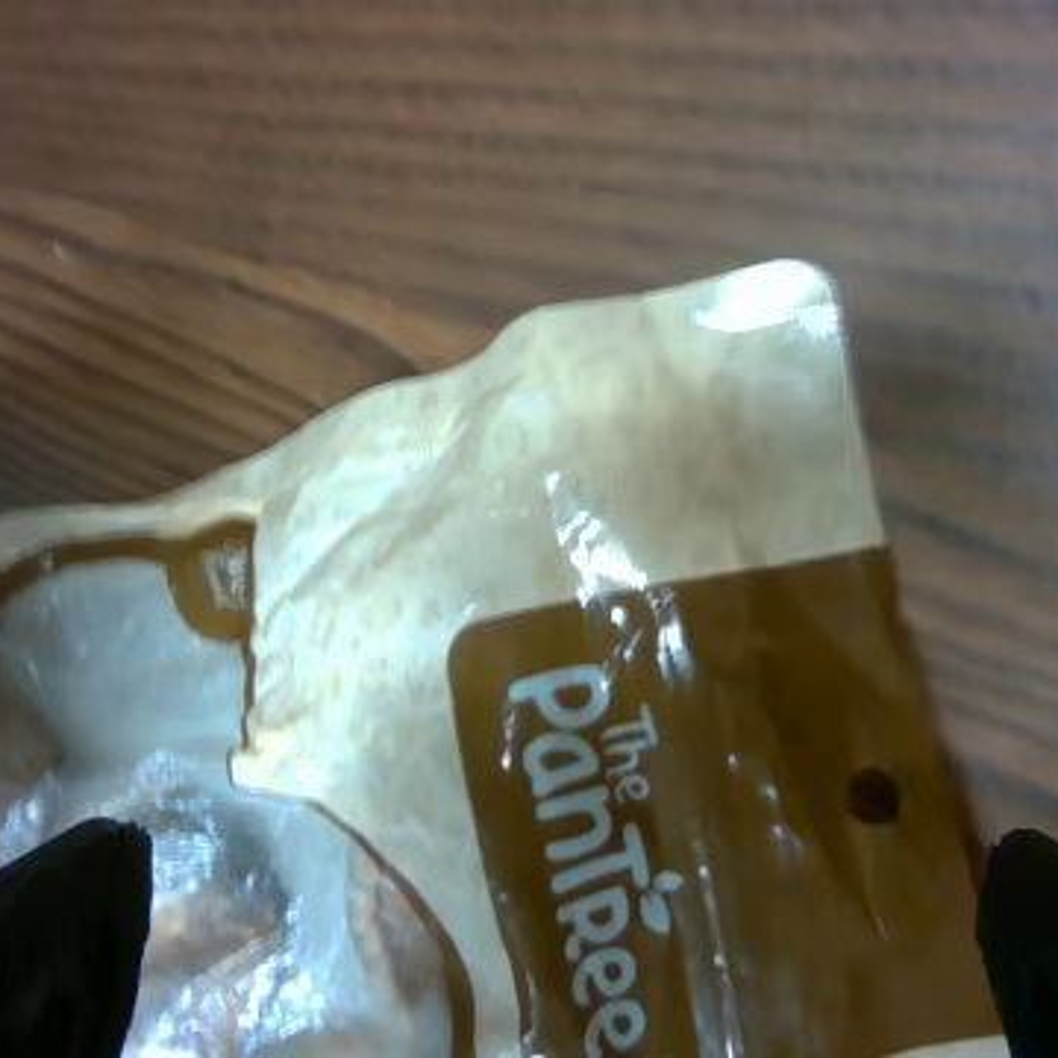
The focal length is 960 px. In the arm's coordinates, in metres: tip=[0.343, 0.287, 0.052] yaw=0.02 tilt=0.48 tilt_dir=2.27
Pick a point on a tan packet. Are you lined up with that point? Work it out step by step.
Tan packet: at (621, 747)
Spot straight below the gripper: (668, 746)
Offset right in the picture ~ -0.007 m
Offset up in the picture ~ -0.001 m
Picture right, in the arm's axes = (cos(yaw), sin(yaw)) = (cos(0.02), sin(0.02)) = (1.000, 0.020)
Picture up, in the arm's axes = (-sin(yaw), cos(yaw)) = (-0.020, 1.000)
Move = offset right * picture right + offset up * picture up = -0.007 * (1.000, 0.020) + (-0.001) * (-0.020, 1.000) = (-0.007, -0.001) m
New position = tip + move = (0.343, 0.287) + (-0.007, -0.001) = (0.336, 0.286) m
Length of the move = sqrt((-0.007)**2 + (-0.001)**2) = 0.007 m
Lined up (within 0.02 m)? 0.007 < 0.02, so yes
